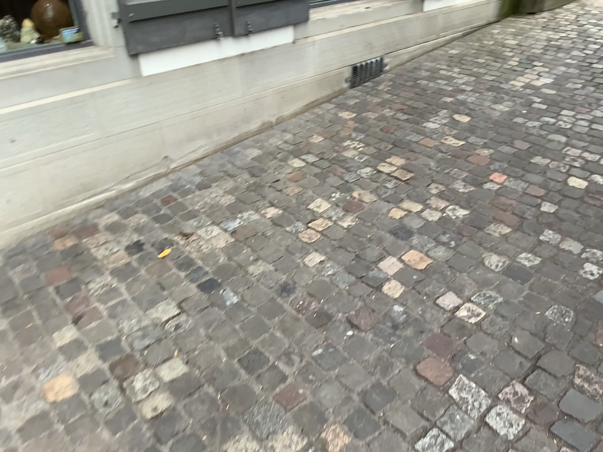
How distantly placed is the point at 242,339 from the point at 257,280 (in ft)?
1.03

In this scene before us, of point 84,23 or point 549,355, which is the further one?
point 84,23

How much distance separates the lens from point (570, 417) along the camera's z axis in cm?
145

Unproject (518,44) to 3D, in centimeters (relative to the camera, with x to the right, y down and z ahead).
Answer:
(197, -161, 443)

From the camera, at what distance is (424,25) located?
402 centimetres

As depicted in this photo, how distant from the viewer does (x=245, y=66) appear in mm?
2926

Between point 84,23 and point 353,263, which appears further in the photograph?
point 84,23

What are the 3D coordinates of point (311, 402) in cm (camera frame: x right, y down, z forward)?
(4, 54, 153)

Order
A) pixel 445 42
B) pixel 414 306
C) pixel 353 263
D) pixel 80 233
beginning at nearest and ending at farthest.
pixel 414 306
pixel 353 263
pixel 80 233
pixel 445 42

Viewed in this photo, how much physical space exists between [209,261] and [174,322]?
364 mm

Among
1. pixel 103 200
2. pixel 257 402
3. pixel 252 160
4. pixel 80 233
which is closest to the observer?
pixel 257 402

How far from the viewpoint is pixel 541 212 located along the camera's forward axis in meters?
2.30

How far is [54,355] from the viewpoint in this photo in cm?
174

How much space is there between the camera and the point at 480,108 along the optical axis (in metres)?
3.32

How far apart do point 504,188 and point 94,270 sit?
1.96m

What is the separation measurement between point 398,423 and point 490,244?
99 cm

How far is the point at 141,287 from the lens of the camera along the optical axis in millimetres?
2012

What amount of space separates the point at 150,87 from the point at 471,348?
1.94 m

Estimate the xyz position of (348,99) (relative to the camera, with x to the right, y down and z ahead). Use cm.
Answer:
(37, -91, 356)

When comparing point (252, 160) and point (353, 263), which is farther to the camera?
point (252, 160)

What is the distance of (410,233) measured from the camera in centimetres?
222

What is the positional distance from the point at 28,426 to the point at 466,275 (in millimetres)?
1607

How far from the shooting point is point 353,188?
2.55 meters
